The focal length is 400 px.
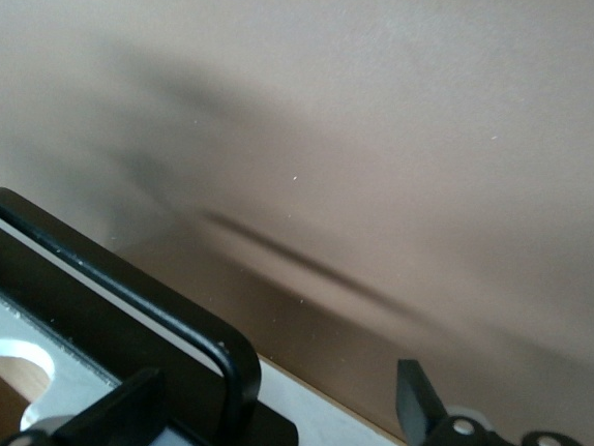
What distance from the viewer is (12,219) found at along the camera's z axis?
19.0 cm

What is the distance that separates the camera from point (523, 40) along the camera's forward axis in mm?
201

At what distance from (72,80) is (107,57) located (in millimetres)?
50

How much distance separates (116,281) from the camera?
6.56 inches

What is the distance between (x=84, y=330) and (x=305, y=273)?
15.0 cm

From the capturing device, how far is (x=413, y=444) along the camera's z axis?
0.387 feet

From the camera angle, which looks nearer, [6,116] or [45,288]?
[45,288]

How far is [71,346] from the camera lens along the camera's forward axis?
172 millimetres

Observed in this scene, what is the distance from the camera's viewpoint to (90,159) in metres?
0.37

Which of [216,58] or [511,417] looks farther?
[216,58]

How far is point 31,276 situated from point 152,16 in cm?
21.6

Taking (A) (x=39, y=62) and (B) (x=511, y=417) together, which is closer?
(B) (x=511, y=417)

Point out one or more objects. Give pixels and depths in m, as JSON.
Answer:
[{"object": "handle", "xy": [131, 283], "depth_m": 0.168}]

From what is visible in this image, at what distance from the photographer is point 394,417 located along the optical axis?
0.918 ft

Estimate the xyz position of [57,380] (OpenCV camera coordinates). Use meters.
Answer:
(-0.098, 0.065, 0.166)

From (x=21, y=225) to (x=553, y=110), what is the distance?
267 millimetres

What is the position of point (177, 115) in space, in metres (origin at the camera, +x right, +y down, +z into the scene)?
(-0.093, -0.084, 0.315)

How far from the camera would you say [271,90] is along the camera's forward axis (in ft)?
0.90
